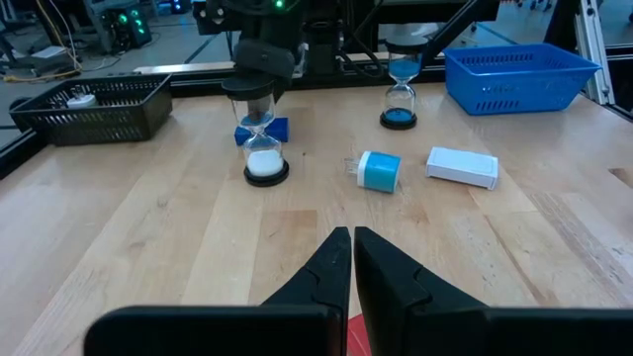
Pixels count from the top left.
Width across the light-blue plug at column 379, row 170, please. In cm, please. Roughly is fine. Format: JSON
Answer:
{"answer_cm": 3}
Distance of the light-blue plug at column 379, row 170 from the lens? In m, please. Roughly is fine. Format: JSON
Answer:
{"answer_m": 0.28}
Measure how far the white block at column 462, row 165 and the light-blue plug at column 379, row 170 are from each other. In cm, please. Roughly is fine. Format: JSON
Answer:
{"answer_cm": 8}
